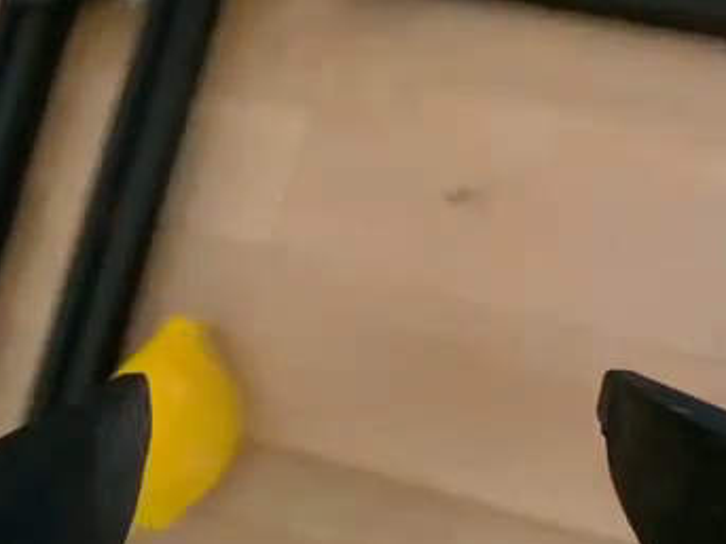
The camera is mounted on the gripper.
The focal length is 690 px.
The straight-line distance between the surface at x=49, y=462 and the surface at x=718, y=343 is 20.0 centimeters.
The surface at x=403, y=303 sits 22.4 centimeters from the camera.
In the depth comparison of the surface at x=49, y=462 and the surface at x=422, y=318, the closer one is the surface at x=49, y=462.
The distance between the lens and the surface at x=238, y=15 is 23.6 centimeters.
The camera's distance to the surface at x=515, y=161 comes out to 22.3 centimeters.
From the lens, the surface at x=718, y=343 is about 21.6 centimeters away.
Seen from the camera, the surface at x=34, y=343 lies at a depth of 23.7 centimeters.
The real-world distance between the surface at x=422, y=318 and the surface at x=515, y=161 is approximately 5.8 centimeters.
